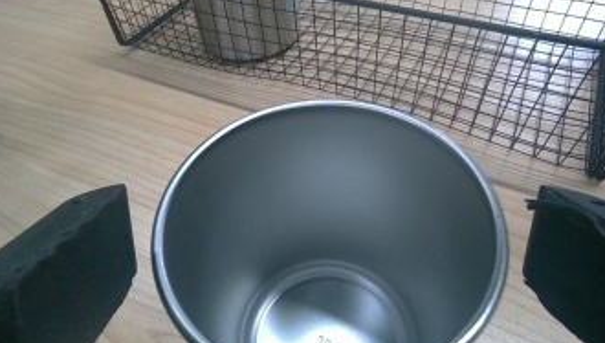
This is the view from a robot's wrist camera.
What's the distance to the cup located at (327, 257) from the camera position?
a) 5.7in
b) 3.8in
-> a
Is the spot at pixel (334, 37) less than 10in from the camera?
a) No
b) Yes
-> a
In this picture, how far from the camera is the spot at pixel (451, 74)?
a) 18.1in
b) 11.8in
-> b
